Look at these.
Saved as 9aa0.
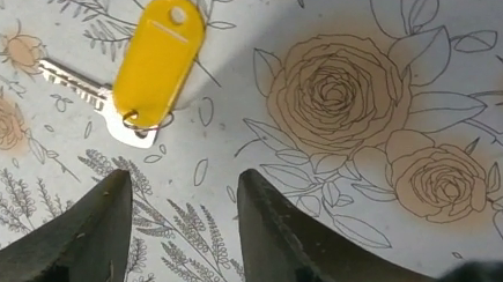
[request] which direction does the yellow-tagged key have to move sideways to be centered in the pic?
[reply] Right.
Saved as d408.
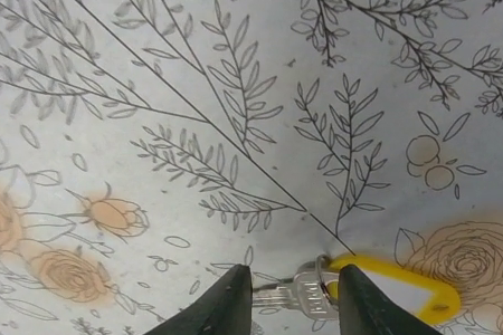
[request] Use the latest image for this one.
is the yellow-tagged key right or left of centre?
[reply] Right.
